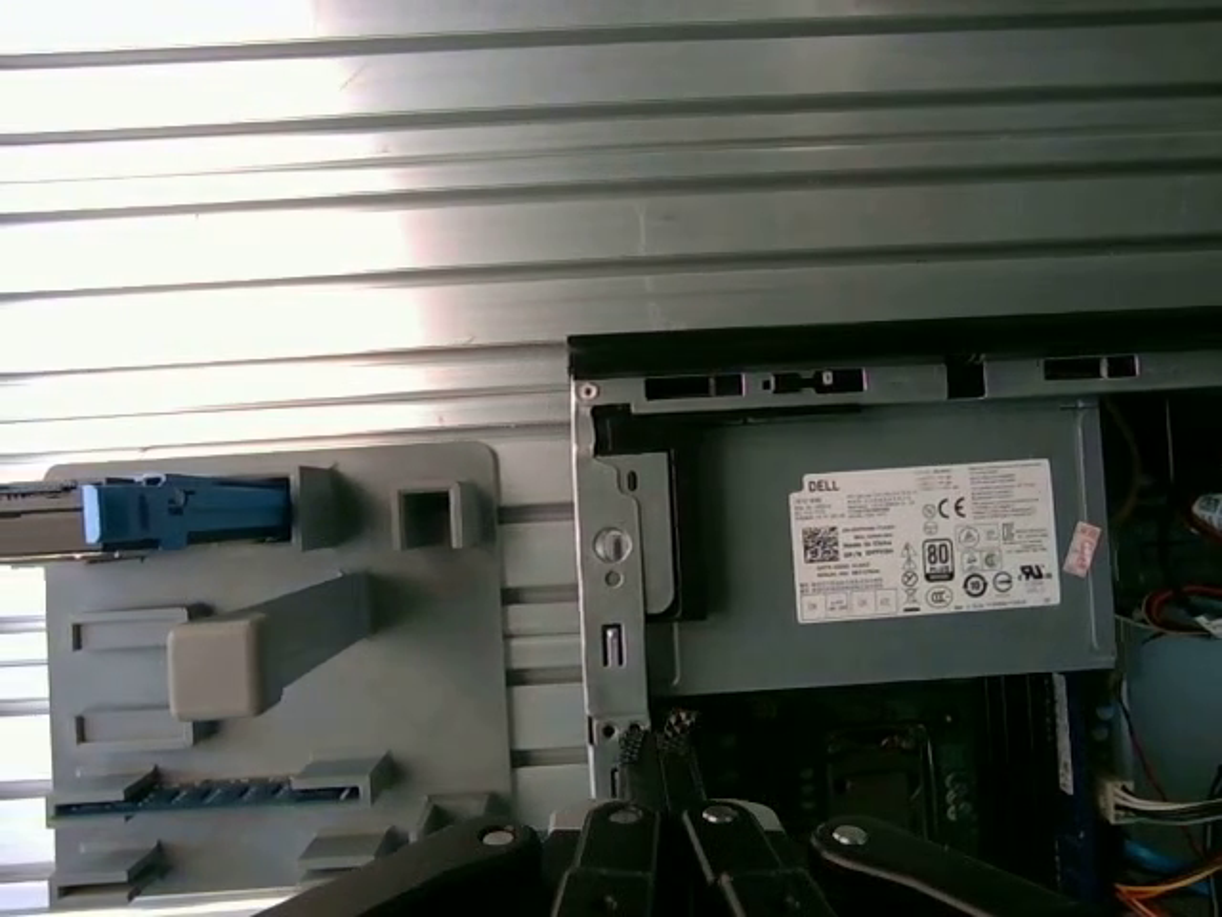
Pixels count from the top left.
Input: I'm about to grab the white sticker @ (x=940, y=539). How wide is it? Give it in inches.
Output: Best guess: 1.6 in.
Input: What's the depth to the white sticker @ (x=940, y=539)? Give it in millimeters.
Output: About 216 mm.
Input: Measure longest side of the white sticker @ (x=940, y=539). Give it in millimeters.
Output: around 77 mm
